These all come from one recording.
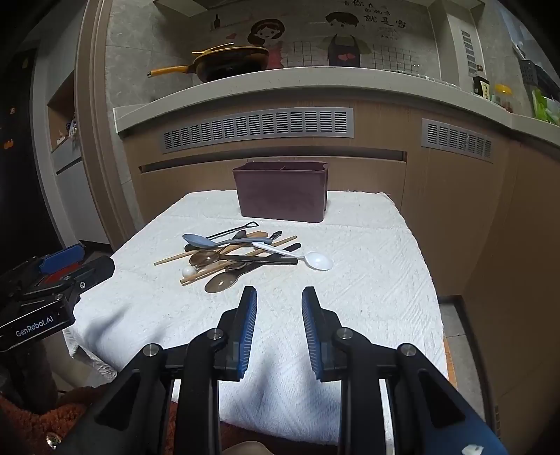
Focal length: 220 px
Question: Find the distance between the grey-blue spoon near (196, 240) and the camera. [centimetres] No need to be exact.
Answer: Around 36 centimeters.

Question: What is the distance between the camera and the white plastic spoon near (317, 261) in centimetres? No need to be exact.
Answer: The camera is 31 centimeters from the white plastic spoon near (317, 261).

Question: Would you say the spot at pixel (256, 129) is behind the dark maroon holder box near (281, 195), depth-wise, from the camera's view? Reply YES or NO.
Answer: YES

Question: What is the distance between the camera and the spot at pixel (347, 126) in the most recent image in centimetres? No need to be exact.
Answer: About 47 centimeters.

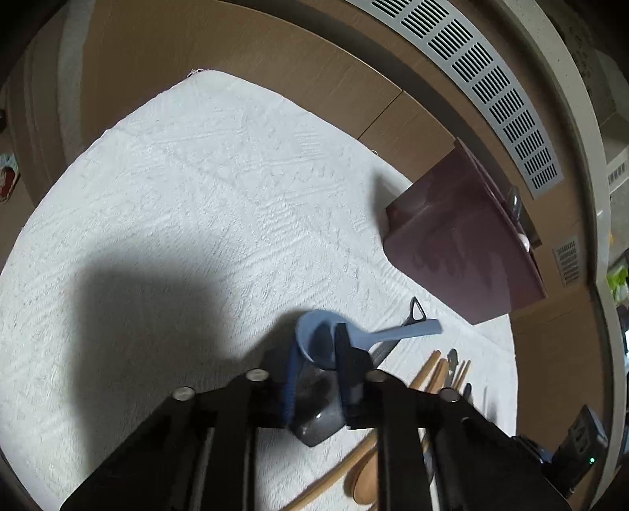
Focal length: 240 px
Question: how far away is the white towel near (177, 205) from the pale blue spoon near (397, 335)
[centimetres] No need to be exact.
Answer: Approximately 17 centimeters.

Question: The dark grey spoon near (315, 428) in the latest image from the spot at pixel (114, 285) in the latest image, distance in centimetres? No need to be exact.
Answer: roughly 13 centimeters

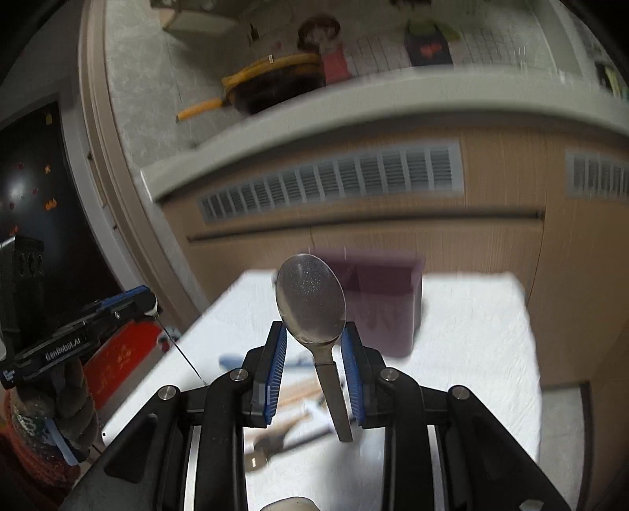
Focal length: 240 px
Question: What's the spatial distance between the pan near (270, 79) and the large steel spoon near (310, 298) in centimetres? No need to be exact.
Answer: 61 centimeters or so.

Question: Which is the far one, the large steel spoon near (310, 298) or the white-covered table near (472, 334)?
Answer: Probably the white-covered table.

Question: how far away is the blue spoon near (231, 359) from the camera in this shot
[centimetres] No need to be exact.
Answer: It's 35 centimeters away.

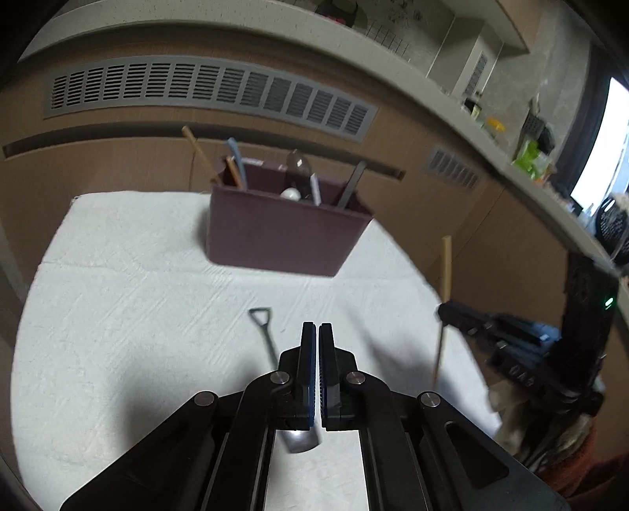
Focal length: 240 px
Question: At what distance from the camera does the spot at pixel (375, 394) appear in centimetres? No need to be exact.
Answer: About 7 centimeters from the camera.

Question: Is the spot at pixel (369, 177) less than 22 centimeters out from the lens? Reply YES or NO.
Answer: NO

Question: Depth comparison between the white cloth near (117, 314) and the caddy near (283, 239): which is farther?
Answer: The farther one is the caddy.

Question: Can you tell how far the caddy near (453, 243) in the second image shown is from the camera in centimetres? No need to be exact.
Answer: It's 16 centimeters away.

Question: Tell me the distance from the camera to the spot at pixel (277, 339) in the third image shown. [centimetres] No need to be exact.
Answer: About 10 centimeters.

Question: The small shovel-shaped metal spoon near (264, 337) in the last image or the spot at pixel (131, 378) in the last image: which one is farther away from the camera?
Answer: The small shovel-shaped metal spoon near (264, 337) in the last image is further.

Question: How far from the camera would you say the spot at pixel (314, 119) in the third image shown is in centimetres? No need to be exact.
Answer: 32 centimeters from the camera.

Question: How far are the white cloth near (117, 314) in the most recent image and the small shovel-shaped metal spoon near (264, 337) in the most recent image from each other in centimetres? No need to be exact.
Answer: Around 16 centimeters.

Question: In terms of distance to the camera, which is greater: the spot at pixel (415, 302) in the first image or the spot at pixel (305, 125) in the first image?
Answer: That would be the spot at pixel (305, 125) in the first image.

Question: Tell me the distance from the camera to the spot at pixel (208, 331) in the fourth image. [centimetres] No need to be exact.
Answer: Around 21 centimeters.

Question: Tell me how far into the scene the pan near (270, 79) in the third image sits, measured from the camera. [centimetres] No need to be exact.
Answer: The pan near (270, 79) in the third image sits about 47 centimeters away.

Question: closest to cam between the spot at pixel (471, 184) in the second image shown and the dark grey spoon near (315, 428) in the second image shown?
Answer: the dark grey spoon near (315, 428) in the second image shown

